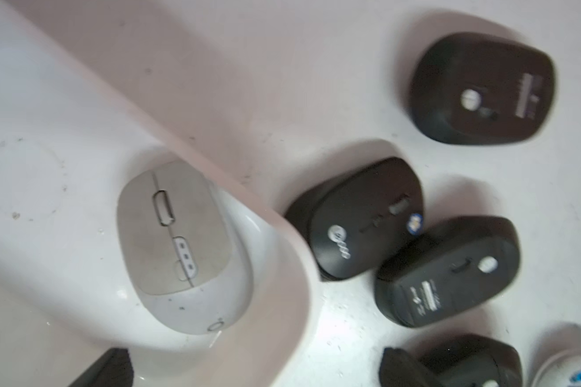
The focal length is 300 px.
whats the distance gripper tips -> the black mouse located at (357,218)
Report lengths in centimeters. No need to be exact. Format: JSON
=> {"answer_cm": 11}
